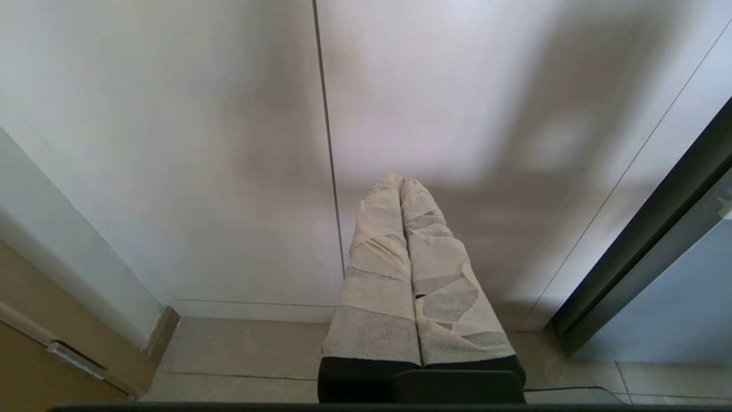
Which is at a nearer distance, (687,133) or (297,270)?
(687,133)

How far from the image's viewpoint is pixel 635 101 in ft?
1.593

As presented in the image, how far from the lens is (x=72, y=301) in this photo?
715 millimetres

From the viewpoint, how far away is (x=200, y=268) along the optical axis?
2.781 feet

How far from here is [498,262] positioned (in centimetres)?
79.4

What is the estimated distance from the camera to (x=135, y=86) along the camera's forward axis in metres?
0.490

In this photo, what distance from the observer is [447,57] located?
44.2cm

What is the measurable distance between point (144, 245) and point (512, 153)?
2.419 ft

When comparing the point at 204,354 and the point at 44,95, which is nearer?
the point at 44,95

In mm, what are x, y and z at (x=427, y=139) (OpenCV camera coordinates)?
(87, -100, 536)

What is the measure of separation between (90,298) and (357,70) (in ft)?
2.362

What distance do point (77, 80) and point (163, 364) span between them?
2.606ft

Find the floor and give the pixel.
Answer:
(246, 355)

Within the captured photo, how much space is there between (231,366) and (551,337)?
34.70 inches

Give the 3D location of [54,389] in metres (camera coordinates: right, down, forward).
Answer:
(-0.589, 0.339, 0.705)

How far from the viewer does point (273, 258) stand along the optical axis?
804 millimetres

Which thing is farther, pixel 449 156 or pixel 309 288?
pixel 309 288

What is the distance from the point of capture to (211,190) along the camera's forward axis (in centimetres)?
64.4
